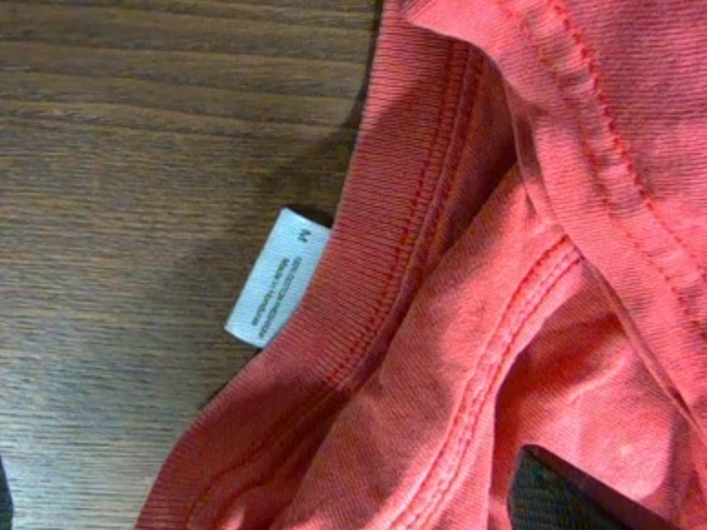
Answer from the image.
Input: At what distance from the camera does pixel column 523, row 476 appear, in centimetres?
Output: 9.6
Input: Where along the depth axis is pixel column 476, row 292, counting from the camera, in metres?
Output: 0.119
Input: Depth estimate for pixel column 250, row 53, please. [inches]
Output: 4.9
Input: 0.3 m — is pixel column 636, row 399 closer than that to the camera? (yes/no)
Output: yes
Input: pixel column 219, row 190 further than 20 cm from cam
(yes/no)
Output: no
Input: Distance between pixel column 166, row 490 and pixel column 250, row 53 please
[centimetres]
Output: 9.8
